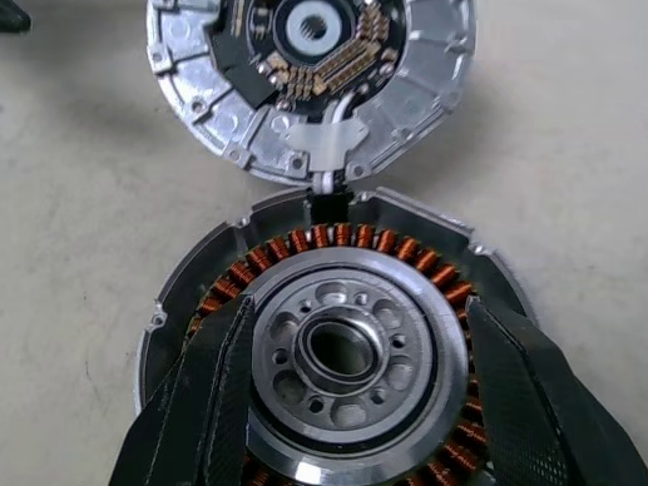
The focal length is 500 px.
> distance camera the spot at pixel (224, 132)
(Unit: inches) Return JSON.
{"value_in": 5.3}
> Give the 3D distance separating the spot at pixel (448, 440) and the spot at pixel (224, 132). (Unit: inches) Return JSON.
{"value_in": 3.7}
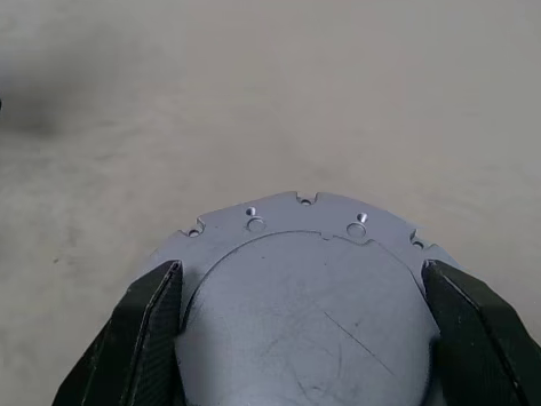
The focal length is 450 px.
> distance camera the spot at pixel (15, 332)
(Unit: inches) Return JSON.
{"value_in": 5.0}
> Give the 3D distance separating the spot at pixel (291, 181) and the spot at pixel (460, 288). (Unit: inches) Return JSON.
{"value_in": 3.2}
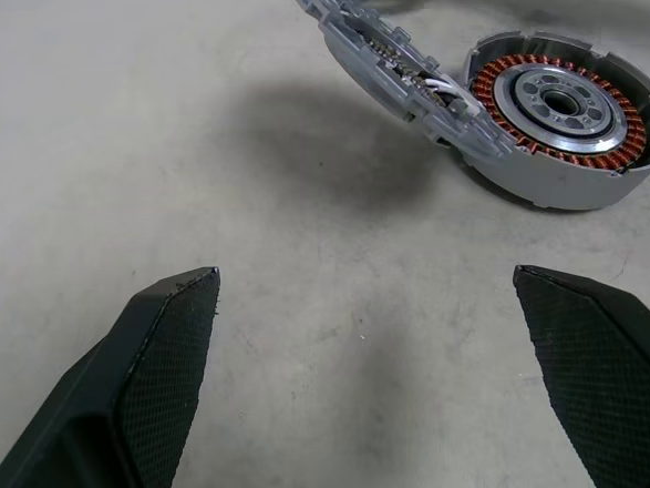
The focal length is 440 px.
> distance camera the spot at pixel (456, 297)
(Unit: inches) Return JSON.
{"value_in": 5.3}
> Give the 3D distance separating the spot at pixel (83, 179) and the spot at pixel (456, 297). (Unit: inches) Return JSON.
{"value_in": 5.1}
